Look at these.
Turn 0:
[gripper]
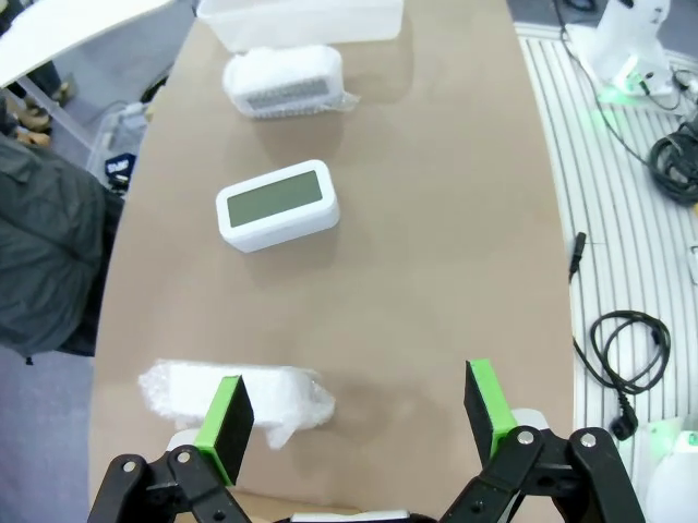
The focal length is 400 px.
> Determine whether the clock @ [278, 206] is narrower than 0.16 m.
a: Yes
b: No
a
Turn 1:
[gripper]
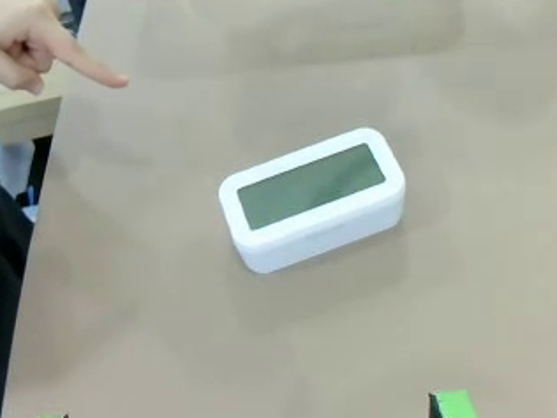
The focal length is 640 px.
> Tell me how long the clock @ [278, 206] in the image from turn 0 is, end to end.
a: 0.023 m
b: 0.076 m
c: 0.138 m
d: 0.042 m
c
